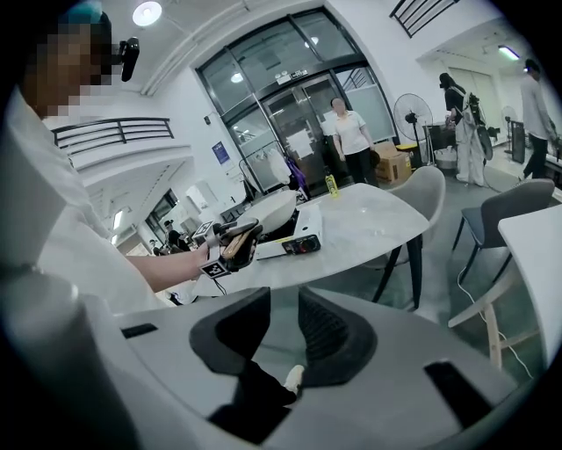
- How far is the spot at pixel (198,115) from me, looking through this camera?
A) 5.4 meters
B) 3.5 meters
C) 8.4 meters
D) 2.2 meters
- D
- From the camera, how far is the spot at pixel (196,216)?
A) 3.1 meters
B) 1.1 meters
C) 1.8 meters
- A
- Hey, which is nearer the camera, the spot at pixel (284,310) or the spot at pixel (332,129)?
A) the spot at pixel (332,129)
B) the spot at pixel (284,310)
- B
- How much distance separates the camera from the spot at pixel (352,250)?
A) 0.4 meters
B) 0.6 meters
- A
- What's the distance from my viewpoint to the spot at pixel (371,271)?
A) 1.0 meters
B) 0.3 meters
C) 0.6 meters
D) 0.2 meters
- A
